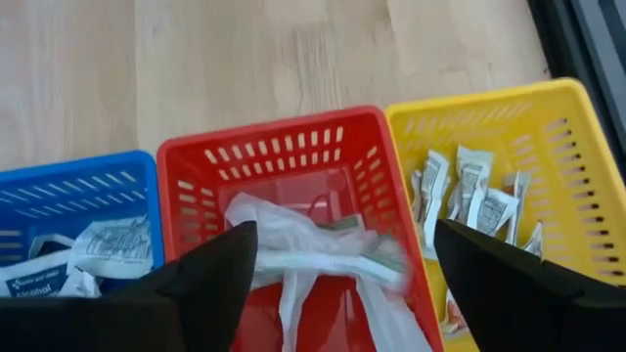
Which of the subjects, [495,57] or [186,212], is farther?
[495,57]

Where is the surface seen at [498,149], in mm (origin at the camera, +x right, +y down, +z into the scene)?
(124, -20, 212)

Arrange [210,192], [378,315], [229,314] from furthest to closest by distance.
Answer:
1. [210,192]
2. [378,315]
3. [229,314]

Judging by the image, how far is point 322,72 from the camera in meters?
0.226

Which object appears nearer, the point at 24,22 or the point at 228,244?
the point at 228,244

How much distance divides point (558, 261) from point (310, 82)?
19.3 centimetres

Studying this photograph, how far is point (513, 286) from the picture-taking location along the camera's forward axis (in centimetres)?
7.0

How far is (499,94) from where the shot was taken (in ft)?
0.541

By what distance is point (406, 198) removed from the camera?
5.85 inches

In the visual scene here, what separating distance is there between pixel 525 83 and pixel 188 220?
0.812 feet

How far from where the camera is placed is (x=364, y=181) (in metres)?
0.187

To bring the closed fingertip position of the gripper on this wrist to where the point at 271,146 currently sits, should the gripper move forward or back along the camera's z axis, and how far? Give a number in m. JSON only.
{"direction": "forward", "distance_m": 0.060}

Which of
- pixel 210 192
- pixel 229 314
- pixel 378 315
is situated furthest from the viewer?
pixel 210 192

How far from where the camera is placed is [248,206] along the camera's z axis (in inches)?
7.51

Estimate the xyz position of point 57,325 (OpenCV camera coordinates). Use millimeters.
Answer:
(-29, 17, 36)

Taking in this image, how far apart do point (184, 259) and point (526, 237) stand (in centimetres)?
20.4

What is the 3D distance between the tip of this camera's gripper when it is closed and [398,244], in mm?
56

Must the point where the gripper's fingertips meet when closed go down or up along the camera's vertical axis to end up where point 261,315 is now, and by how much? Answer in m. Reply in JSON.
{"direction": "down", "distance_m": 0.062}

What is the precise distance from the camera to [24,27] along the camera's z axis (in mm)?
222

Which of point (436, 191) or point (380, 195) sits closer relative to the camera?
point (380, 195)

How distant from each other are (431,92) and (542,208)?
0.103 metres

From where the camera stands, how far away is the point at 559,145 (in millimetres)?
180

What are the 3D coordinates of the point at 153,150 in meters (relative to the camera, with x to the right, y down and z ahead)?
(-0.106, -0.019, 0.208)

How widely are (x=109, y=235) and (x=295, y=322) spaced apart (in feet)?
0.387

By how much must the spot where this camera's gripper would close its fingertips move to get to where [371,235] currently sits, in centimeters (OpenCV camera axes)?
(2.1, 1.3, 6.8)

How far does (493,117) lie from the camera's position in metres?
0.184

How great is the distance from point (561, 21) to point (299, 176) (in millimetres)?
217
